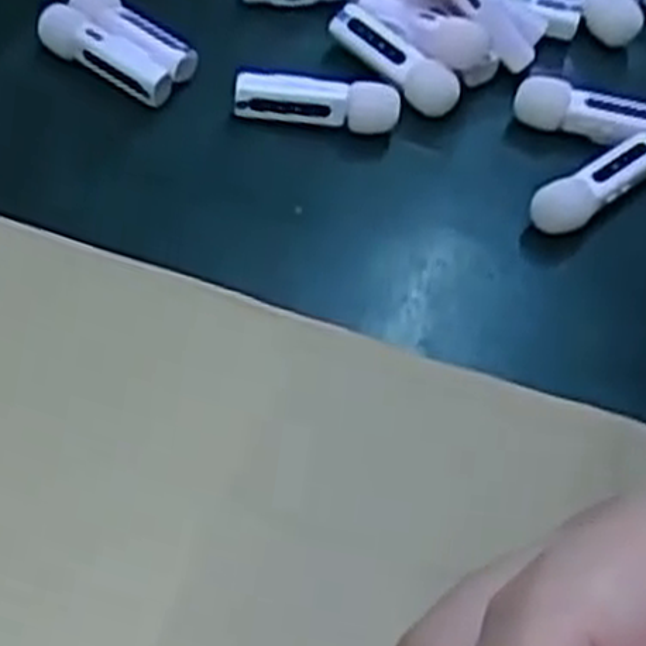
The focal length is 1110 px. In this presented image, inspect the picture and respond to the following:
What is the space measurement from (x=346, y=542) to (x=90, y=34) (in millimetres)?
269

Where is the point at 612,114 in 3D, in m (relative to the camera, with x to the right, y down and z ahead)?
(0.113, -0.080, 0.492)

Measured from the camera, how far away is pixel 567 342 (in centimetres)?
43.4

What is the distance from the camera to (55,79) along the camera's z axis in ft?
1.605

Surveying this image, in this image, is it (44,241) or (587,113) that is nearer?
(44,241)

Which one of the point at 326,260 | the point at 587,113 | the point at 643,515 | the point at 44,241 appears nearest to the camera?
the point at 643,515

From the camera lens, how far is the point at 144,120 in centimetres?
48.2

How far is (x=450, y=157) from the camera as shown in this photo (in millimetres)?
488

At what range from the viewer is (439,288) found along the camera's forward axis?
44.0 cm

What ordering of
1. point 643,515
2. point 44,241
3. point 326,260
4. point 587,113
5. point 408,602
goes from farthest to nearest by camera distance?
point 587,113, point 326,260, point 44,241, point 408,602, point 643,515

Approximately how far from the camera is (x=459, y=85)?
496 mm

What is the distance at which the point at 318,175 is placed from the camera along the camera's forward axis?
0.473 meters

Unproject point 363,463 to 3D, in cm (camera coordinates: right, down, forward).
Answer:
(1.2, 4.1, 32.7)

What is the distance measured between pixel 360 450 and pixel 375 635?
0.192ft

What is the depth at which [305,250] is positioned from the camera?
0.442 metres

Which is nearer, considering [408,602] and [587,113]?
[408,602]

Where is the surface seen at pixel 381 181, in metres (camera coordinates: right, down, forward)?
(0.022, -0.056, 0.476)

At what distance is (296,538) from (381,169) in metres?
0.210

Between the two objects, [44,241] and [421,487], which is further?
[44,241]

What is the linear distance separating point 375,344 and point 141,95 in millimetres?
187

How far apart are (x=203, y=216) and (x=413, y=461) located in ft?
0.522

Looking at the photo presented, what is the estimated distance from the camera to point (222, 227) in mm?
441
